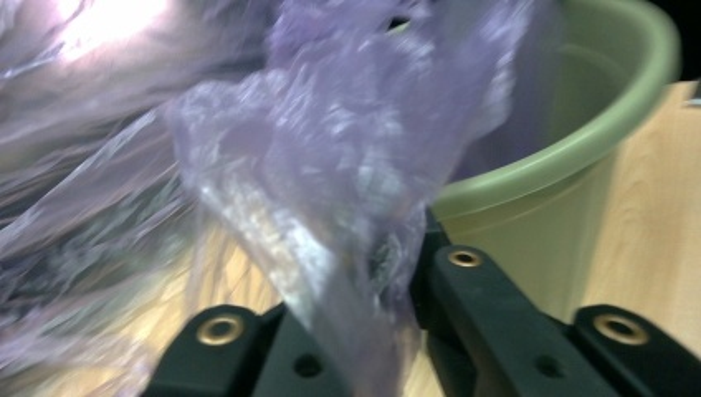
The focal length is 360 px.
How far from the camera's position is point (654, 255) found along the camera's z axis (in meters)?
0.282

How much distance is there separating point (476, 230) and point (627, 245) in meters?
0.245

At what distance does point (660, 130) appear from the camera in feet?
1.202

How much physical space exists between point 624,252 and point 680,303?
2.03 inches

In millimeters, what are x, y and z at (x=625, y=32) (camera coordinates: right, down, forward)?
(136, -83, 176)

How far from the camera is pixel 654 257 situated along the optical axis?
0.282 meters

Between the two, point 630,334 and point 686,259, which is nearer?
point 630,334

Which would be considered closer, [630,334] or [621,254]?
[630,334]

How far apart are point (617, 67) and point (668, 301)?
18.2cm

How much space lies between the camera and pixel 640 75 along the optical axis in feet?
0.465

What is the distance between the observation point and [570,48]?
0.718ft

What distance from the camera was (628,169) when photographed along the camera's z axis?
35.0 centimetres

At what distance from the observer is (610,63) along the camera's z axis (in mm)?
193

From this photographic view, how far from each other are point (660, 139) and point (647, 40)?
0.271 metres

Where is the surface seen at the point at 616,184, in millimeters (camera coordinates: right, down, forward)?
(258, -14, 346)

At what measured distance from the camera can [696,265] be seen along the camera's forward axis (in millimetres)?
266
